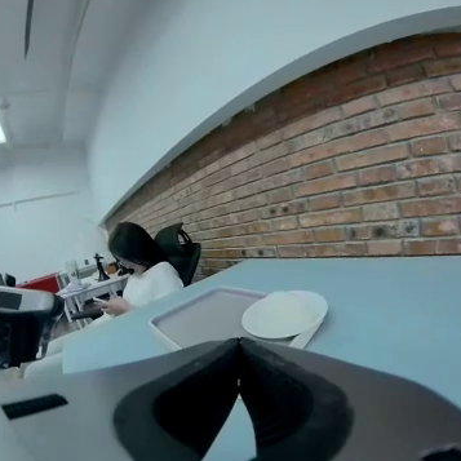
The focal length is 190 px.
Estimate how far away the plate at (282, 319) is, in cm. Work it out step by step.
Real span: about 16.2 cm
Edge pixels: (241, 319), (327, 310)
Apparent span = sqrt((327 - 241)^2 + (319 - 310)^2) = 86 px
Distance from the camera = focal length * real span / apparent span = 190 * 16.2 / 86 = 35.8 cm
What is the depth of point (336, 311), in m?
0.36
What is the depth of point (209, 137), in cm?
97.2
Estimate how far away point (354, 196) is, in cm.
59.9
